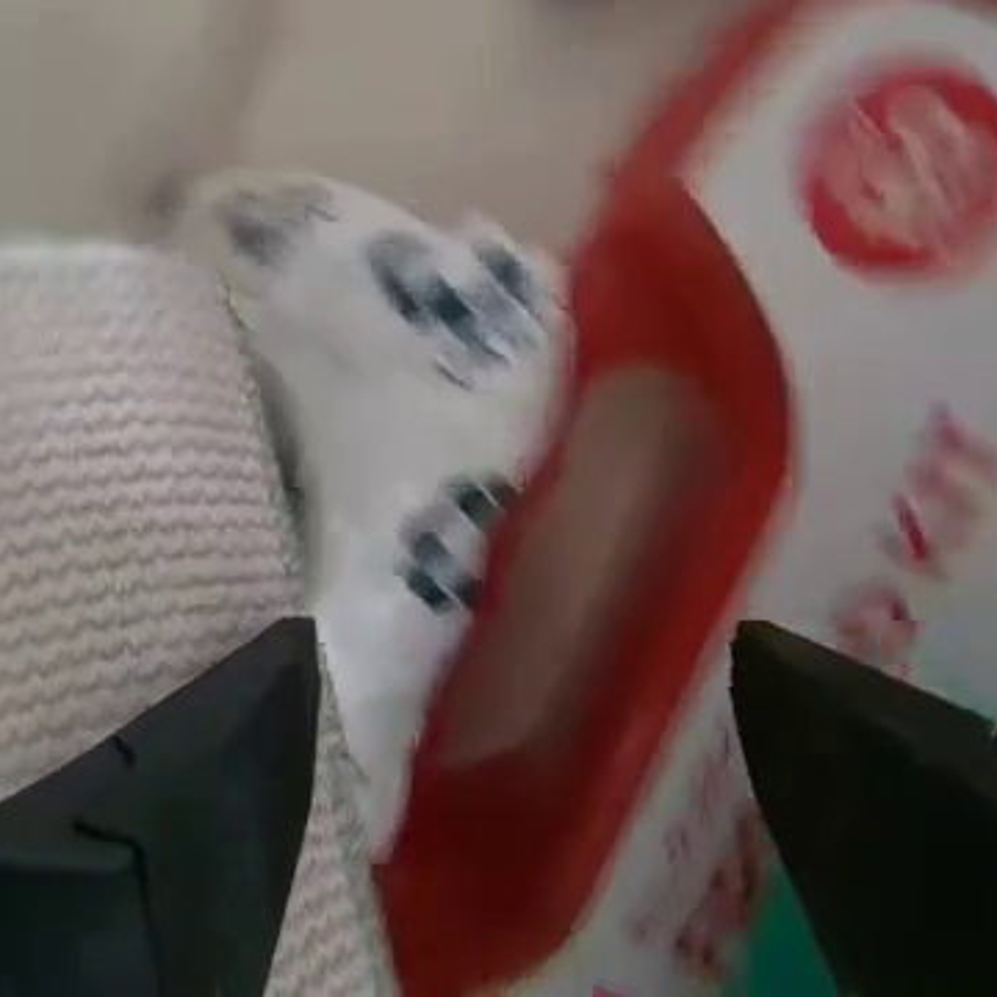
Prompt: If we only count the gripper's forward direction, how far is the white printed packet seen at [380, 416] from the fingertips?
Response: 28 mm.

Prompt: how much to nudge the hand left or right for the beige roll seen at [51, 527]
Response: Left 57 mm.

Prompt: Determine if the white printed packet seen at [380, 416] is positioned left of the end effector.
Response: Yes.

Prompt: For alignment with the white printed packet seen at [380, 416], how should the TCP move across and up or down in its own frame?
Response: Left 21 mm / up 22 mm.

